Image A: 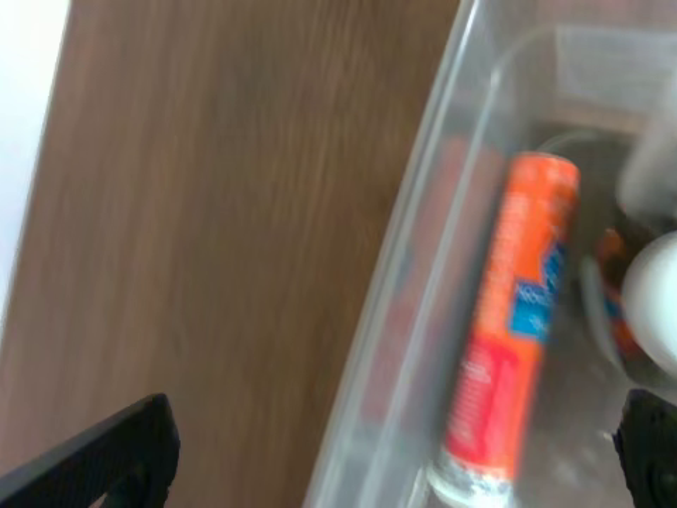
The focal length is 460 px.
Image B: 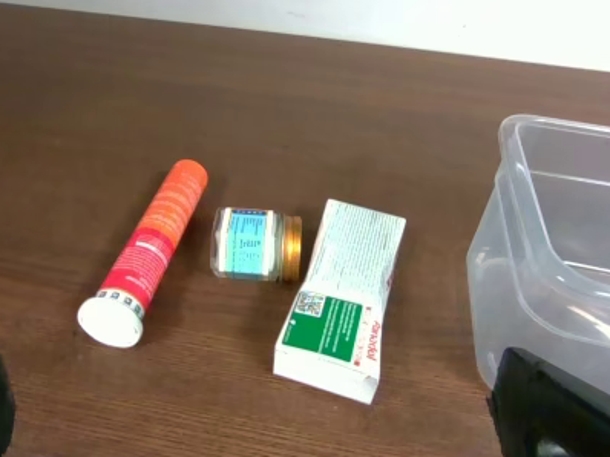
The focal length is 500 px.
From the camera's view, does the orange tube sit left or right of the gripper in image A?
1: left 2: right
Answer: 2
